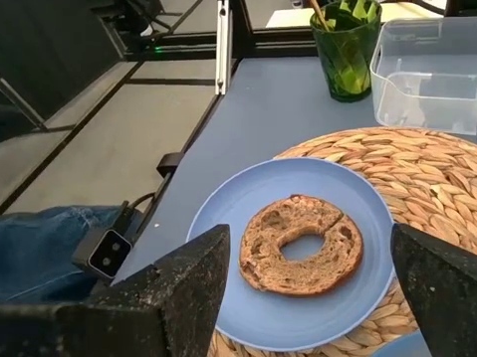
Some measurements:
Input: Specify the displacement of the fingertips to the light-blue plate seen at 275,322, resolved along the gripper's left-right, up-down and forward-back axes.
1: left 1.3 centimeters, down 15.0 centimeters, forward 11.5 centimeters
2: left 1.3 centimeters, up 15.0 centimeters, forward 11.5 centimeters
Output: 1: left 1.3 centimeters, down 15.0 centimeters, forward 11.5 centimeters
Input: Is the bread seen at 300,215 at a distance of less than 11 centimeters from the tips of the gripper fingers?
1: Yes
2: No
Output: 2: No
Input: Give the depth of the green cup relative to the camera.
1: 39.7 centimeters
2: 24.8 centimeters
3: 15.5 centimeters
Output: 1: 39.7 centimeters
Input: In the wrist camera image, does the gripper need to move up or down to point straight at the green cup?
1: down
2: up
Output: 2: up
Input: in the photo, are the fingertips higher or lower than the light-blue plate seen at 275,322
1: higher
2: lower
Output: 1: higher
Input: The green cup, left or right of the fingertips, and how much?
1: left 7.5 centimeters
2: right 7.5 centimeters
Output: 2: right 7.5 centimeters
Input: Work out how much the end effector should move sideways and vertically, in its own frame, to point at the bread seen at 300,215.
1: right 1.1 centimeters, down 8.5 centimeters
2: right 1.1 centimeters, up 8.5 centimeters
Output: 1: right 1.1 centimeters, down 8.5 centimeters
